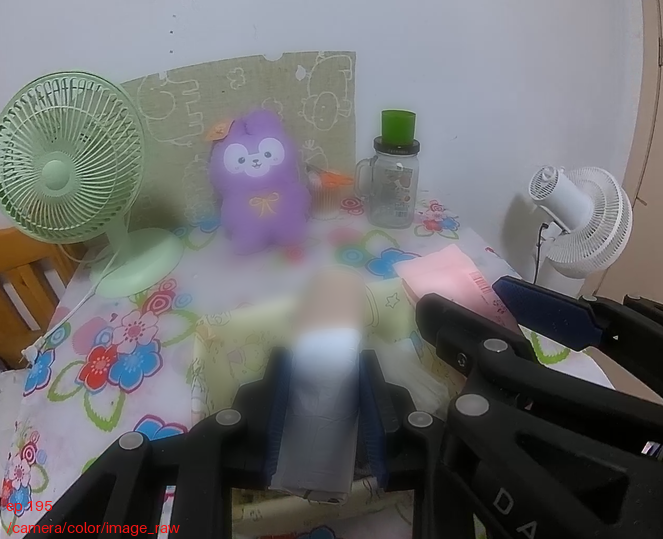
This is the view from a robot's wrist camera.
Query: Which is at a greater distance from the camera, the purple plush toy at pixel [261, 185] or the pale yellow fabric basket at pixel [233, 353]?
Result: the purple plush toy
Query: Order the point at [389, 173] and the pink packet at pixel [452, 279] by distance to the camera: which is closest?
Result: the pink packet at pixel [452, 279]
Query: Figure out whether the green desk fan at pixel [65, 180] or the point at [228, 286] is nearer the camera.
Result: the green desk fan at pixel [65, 180]
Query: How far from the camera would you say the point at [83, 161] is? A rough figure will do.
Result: 10 inches
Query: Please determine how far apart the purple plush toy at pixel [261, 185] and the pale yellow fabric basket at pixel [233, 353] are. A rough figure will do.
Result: 10 inches
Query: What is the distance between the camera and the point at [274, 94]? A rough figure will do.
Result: 19 inches
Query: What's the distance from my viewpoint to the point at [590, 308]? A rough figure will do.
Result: 4 inches
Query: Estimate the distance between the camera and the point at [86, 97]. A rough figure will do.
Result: 9 inches
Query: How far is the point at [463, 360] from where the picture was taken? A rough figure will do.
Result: 4 inches
